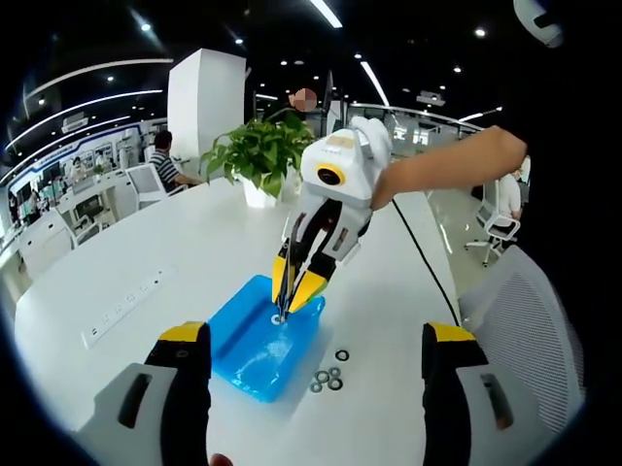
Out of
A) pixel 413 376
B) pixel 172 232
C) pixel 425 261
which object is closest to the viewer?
pixel 413 376

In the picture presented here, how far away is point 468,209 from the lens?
3177mm

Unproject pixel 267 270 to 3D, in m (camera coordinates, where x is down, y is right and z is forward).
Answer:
(0.074, -0.098, 0.411)

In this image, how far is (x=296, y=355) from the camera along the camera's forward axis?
0.224m

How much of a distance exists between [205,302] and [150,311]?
12.1cm

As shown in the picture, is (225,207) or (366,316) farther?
(225,207)

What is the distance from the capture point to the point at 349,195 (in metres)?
0.198

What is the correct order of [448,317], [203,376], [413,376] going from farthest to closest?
[448,317] > [413,376] > [203,376]

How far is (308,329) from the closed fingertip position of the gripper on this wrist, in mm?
145

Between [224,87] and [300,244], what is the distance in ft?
11.815

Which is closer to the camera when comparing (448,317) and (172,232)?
(448,317)

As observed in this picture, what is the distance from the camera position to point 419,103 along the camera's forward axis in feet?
14.115

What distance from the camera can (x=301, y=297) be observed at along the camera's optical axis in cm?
19.1

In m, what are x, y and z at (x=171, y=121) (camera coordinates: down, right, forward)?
(-1.925, -2.459, 2.480)

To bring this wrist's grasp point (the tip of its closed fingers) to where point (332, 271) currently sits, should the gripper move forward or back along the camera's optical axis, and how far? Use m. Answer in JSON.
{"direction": "forward", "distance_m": 0.087}

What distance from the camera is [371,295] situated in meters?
0.354

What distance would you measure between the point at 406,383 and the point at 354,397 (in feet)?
0.242

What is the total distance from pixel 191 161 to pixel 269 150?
259.9 cm

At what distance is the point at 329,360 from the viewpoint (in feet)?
0.789

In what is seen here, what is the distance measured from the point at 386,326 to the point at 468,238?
2670mm

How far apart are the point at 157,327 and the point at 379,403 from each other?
354mm

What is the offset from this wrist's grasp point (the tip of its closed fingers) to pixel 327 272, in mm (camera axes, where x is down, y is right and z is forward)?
(-22, 8, 80)

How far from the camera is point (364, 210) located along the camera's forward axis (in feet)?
0.693

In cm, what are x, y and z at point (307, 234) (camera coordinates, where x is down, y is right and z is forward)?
(0.0, -0.8, 22.2)

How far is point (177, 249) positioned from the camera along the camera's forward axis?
1.481ft

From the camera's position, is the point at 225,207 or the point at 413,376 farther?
the point at 225,207

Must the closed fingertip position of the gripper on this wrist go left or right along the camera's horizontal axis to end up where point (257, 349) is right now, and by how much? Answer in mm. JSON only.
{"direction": "left", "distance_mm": 85}
